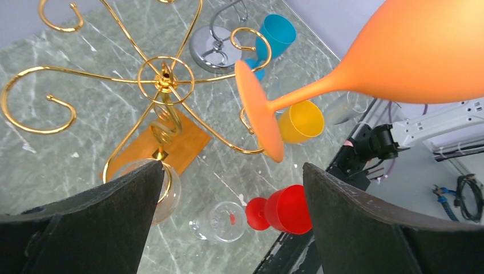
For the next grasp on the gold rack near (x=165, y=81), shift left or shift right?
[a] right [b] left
[b] left
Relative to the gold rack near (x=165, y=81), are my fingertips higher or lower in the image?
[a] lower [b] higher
[a] lower
